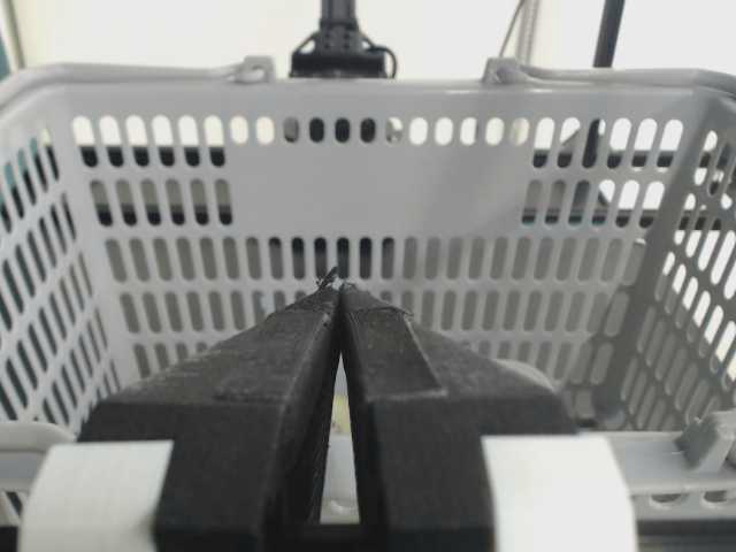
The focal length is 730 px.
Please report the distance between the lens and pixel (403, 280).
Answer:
Depth: 500 millimeters.
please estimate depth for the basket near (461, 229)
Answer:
I'd say 475 millimeters.
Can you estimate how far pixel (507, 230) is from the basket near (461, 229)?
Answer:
31 millimeters or so.
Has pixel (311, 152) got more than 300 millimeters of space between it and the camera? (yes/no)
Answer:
yes
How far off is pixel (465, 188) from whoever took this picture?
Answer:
I'd say 456 millimeters.
